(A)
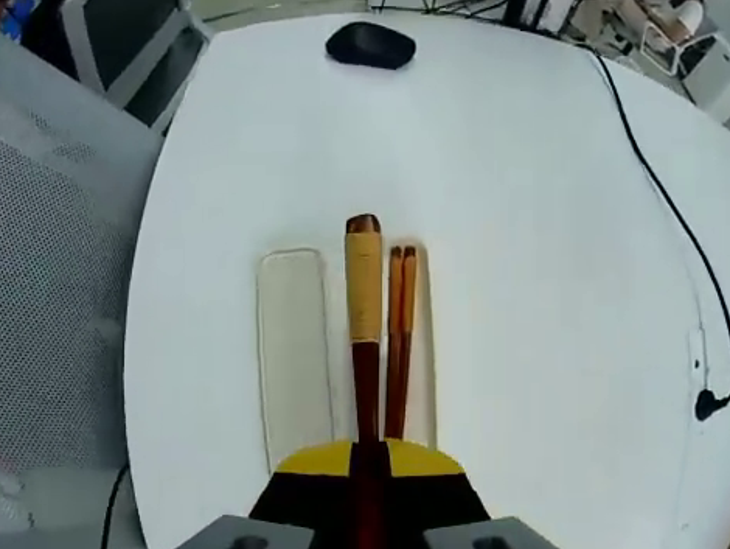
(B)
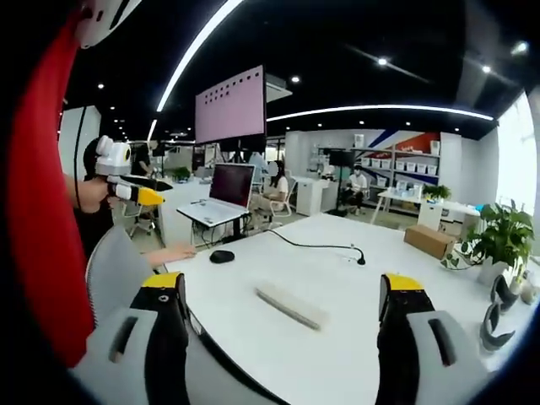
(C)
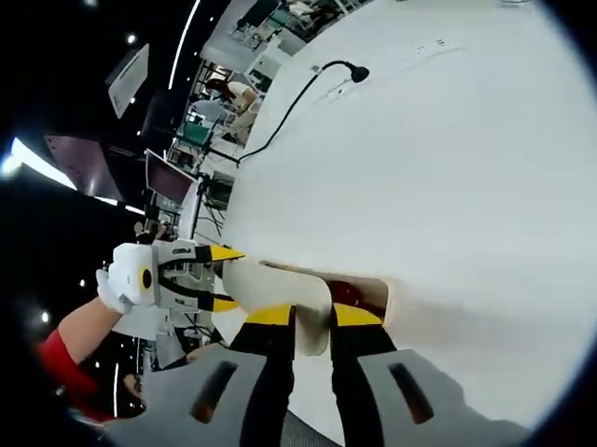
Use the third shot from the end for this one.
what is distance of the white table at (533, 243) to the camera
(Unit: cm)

Depth: 25.0 cm.

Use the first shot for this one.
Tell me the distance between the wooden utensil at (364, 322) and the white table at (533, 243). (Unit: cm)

Looks like 19.0 cm.

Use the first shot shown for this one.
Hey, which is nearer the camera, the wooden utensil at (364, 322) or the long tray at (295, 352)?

Looks like the wooden utensil.

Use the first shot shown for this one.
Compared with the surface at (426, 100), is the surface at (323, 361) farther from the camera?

no

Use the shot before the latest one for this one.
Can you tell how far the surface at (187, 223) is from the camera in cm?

The camera is 207.7 cm from the surface at (187, 223).

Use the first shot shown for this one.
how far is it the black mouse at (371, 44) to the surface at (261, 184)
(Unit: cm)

19.9 cm

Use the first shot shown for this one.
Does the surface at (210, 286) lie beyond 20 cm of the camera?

yes

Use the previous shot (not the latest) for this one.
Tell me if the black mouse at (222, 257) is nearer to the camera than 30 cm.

no

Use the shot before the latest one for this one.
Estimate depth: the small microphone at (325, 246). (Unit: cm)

Close to 78.8 cm.

